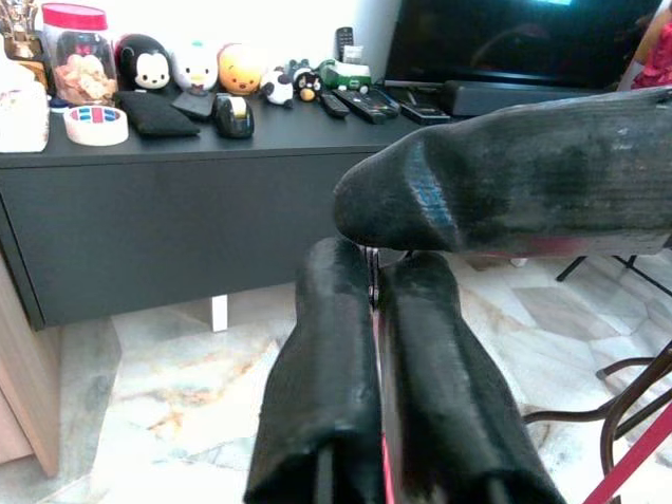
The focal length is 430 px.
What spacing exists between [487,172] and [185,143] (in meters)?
0.761

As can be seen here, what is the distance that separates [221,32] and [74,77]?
37.8cm

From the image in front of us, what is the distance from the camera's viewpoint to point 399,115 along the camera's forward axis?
107.2 centimetres

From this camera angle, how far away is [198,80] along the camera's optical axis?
937 mm

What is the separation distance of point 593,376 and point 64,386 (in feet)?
4.542

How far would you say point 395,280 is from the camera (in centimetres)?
9.0

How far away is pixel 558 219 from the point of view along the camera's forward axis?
7.6 centimetres

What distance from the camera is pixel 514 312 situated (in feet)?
4.601

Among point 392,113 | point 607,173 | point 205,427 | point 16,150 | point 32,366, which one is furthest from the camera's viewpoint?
point 392,113

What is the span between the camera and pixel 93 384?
0.963 metres

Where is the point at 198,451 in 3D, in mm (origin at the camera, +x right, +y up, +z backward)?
(-285, -413, -878)

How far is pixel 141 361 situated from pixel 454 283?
3.597 ft

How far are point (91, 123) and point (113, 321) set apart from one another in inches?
24.53

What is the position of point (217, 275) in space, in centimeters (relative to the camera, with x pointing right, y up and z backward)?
(-25.2, -4.9, -90.2)

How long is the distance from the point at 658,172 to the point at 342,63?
1185 millimetres

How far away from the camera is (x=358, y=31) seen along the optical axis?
116.4 centimetres

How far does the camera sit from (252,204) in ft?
2.768

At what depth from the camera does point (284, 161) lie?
0.821 meters

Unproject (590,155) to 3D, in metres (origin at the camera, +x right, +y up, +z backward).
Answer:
(0.043, 0.016, -0.072)

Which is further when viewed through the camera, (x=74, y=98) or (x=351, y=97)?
(x=351, y=97)

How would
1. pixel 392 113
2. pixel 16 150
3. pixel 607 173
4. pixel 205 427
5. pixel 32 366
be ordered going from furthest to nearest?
pixel 392 113 → pixel 205 427 → pixel 32 366 → pixel 16 150 → pixel 607 173

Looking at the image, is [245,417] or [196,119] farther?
[245,417]

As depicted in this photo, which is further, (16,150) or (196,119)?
(196,119)
